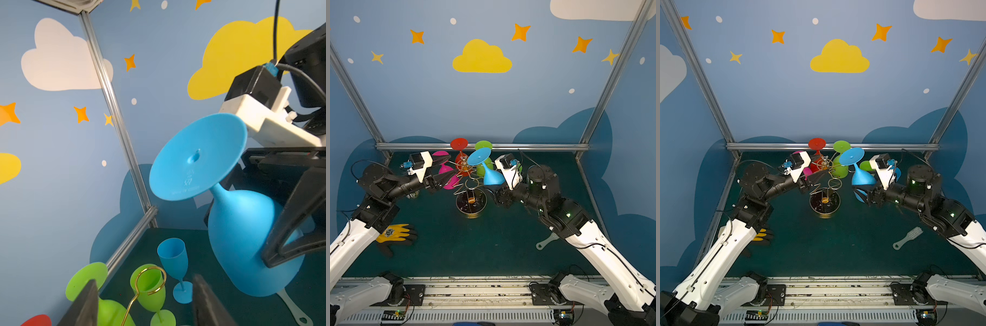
From the jaws, how far left or right is the green flute near 150,293? Use a full sentence.
I need to move sideways to line up with the green flute near 150,293, and the move is 2.0 cm to the right.
From the wrist camera, does the blue flute near 173,259 show up left or right of the gripper? Use a full sentence.
To reach the blue flute near 173,259, the hand has to go right.
How much higher or lower than the tool line is the green flute near 150,293, as seen by the wrist camera? Use a full sentence.
Measured in the wrist cam image, the green flute near 150,293's vertical distance from the end effector's aim line is 30.9 cm down.
Ignoring left-right and up-down, how far ahead of the fingers along the approach axis is the green flute near 150,293? Use a full sentence.
Counting only the direction the gripper points, the green flute near 150,293 is ahead of the jaw tips by 20.3 cm.
how far till the fingertips are even with the blue flute near 173,259
Use a full sentence.
Looking down the gripper's axis, the fingertips are behind the blue flute near 173,259 by 29.5 cm.
